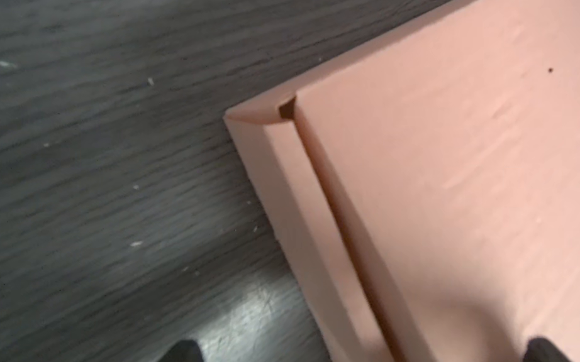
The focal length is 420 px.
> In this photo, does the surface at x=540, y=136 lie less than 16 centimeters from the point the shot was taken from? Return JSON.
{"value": true}
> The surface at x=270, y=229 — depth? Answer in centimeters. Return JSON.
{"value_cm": 13.5}
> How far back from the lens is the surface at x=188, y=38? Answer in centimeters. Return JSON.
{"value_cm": 11.7}
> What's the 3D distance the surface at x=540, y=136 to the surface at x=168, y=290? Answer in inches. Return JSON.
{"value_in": 4.3}
